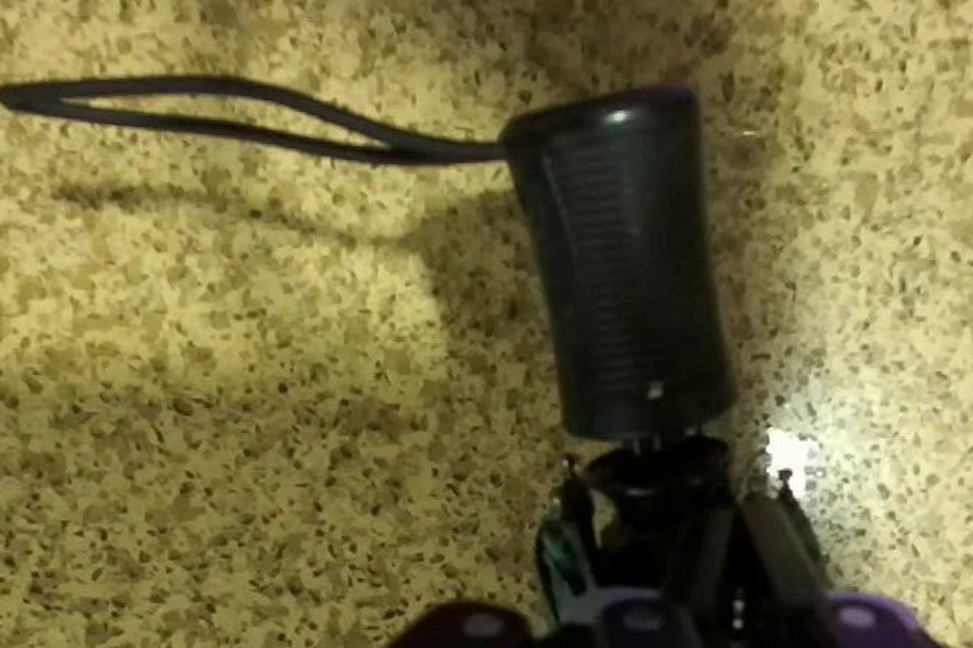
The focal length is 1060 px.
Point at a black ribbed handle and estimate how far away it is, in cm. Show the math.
Location: (604, 154)
Endpoints: (594, 98), (664, 436)
Span in pixels = √((664 − 594)² + (436 − 98)²) = 345 px
Real span ≈ 5.2 cm
Distance = focal length × real span ÷ span in pixels = 1060 × 5.2 ÷ 345 = 16.0 cm
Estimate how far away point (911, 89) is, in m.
0.28
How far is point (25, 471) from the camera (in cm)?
27.5
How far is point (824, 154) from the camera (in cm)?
27.8
